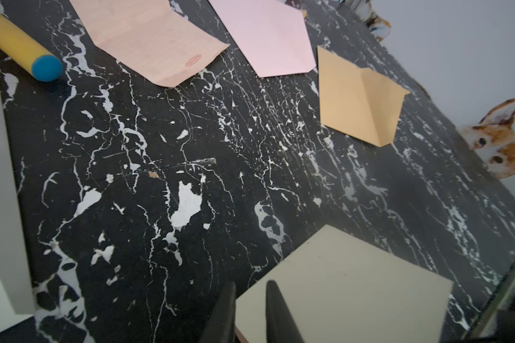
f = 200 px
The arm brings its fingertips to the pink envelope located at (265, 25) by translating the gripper one inch to the right, six inches up and fifteen inches forward.
